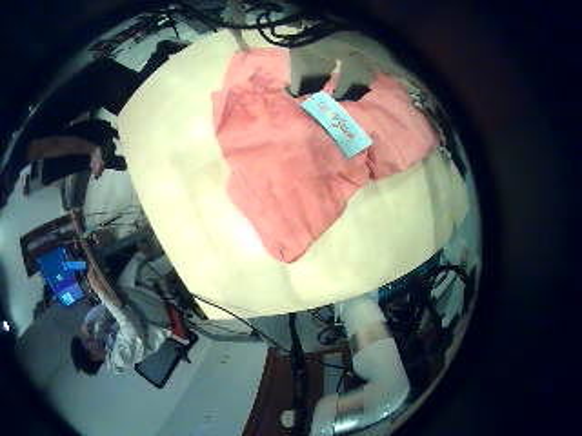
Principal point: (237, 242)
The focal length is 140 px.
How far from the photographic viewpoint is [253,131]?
0.168 m

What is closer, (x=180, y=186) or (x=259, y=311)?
(x=180, y=186)

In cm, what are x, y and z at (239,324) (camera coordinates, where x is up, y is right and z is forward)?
(-101.4, 1.7, 151.0)

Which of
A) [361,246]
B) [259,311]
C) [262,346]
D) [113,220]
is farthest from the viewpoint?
[262,346]

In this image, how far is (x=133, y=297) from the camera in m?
0.743

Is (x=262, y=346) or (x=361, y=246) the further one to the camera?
(x=262, y=346)

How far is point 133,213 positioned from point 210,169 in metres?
1.727

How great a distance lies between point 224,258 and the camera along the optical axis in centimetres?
29.7

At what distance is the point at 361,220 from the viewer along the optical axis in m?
0.183

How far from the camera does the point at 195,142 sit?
0.725ft

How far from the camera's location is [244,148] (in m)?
0.182

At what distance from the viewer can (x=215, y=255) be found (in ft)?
0.986

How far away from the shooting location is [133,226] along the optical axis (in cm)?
148.9

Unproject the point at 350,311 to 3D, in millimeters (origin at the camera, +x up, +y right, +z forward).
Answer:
(-159, 256, 230)

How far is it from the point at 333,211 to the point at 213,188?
0.207 metres

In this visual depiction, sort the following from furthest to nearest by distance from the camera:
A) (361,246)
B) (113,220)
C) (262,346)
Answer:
1. (262,346)
2. (113,220)
3. (361,246)

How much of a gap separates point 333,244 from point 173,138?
1.256ft

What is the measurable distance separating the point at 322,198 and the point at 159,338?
4.213 feet

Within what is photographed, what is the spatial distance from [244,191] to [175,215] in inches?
7.01

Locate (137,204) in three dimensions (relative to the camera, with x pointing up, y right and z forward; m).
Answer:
(0.445, -1.188, 1.350)

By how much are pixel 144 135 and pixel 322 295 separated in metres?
0.575

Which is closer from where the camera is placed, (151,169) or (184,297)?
(151,169)

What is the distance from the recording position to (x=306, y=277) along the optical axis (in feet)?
0.829
